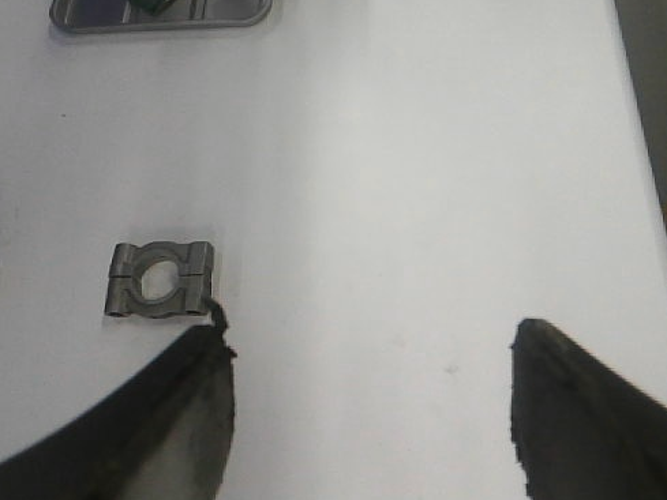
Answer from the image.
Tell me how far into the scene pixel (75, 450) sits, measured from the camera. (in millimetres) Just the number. 79
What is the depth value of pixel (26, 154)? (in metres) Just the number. 0.407
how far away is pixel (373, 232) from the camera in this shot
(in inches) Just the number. 13.9
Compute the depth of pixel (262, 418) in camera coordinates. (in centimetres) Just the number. 32.7
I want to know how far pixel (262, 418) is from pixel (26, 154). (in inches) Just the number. 8.6
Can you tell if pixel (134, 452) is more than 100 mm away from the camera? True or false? False.
